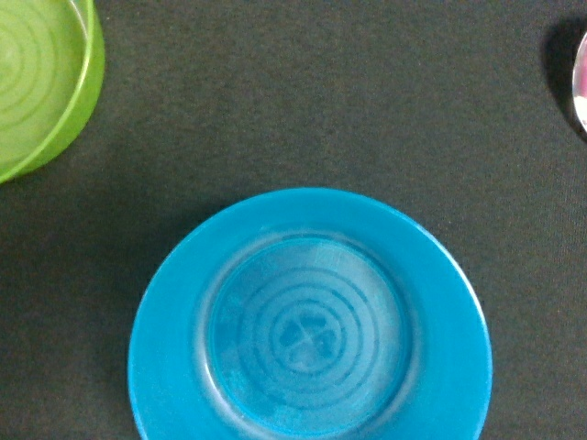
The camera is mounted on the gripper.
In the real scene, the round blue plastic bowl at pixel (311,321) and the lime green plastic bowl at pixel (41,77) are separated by 15.0cm, point to point.
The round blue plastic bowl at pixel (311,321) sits 23.1cm from the camera.
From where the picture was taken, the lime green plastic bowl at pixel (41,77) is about 23.2cm away.
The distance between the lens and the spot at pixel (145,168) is 23.2cm.
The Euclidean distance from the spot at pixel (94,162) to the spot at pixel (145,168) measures 2.1cm.
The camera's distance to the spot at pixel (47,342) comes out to 23.3cm.
